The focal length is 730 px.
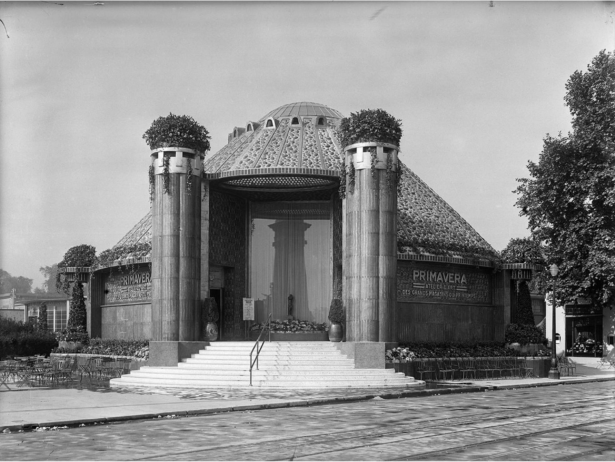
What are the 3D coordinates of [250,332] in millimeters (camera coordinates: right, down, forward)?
(-2405, 4250, 30516)

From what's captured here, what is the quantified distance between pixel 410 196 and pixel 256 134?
7.75 m

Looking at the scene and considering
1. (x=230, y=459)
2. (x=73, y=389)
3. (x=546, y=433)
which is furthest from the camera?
(x=73, y=389)

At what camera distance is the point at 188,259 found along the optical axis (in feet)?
85.5

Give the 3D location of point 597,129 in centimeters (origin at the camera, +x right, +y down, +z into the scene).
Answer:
(1328, -464, 3325)

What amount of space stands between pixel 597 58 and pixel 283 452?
2992cm

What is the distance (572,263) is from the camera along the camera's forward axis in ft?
116

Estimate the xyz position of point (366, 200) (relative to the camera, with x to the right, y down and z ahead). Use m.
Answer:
(2.03, -1.06, 24.98)

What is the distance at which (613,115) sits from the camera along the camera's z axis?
32906mm

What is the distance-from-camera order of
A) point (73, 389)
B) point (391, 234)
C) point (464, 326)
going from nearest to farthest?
point (73, 389) < point (391, 234) < point (464, 326)

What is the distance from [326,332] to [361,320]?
15.9 ft

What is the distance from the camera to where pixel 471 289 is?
99.7ft

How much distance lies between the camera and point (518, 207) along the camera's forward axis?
3650 cm

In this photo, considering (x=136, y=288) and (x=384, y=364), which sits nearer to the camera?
(x=384, y=364)

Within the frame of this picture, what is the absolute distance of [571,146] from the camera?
3400 cm

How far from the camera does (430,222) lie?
3152 centimetres

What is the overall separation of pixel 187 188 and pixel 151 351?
5.87 m

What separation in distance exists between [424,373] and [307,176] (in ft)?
28.0

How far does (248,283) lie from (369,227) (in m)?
8.73

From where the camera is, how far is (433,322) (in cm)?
2848

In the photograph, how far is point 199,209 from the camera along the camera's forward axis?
87.4 ft

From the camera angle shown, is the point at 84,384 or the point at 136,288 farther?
the point at 136,288

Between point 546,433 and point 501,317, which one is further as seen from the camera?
point 501,317
